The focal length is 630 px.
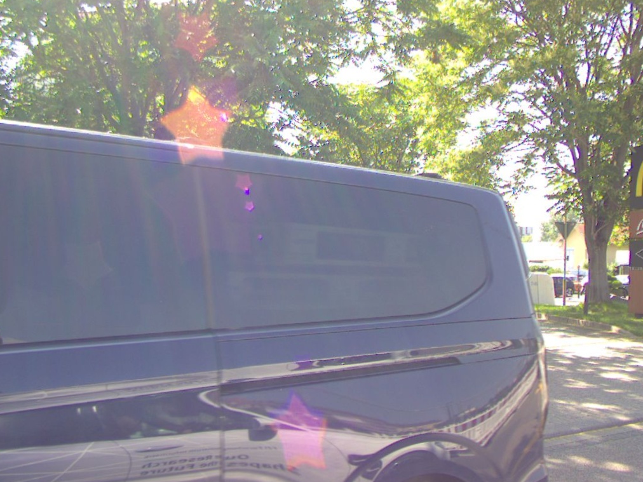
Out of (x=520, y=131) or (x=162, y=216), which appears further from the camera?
(x=520, y=131)

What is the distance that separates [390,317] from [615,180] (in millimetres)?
18921

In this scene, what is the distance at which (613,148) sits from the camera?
735 inches

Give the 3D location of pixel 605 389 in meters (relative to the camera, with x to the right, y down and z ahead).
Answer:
(3.57, 1.82, 8.16)

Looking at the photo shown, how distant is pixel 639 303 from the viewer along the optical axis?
658 inches

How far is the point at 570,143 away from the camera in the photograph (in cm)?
1900

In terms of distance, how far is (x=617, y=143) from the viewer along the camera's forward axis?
61.2 feet

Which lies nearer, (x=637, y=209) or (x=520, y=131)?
(x=637, y=209)

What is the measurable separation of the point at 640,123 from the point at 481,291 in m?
15.1

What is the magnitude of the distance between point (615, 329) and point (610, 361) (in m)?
4.57

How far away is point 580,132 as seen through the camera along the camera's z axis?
18.3m

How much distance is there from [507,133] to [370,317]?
56.1 ft

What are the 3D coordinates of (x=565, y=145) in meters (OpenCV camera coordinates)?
(7.00, -2.62, 18.90)

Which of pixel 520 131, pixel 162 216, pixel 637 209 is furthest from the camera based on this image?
pixel 520 131

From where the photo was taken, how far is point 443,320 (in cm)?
245

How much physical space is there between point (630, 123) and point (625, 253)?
134 inches

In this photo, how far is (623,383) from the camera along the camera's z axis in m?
8.56

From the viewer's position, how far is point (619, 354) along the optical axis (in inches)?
430

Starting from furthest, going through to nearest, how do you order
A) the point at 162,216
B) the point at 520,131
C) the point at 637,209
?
the point at 520,131, the point at 637,209, the point at 162,216

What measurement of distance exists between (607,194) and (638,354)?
7.82 metres

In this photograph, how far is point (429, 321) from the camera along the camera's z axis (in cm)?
238

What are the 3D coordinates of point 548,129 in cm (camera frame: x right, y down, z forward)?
(605, -287, 1754)
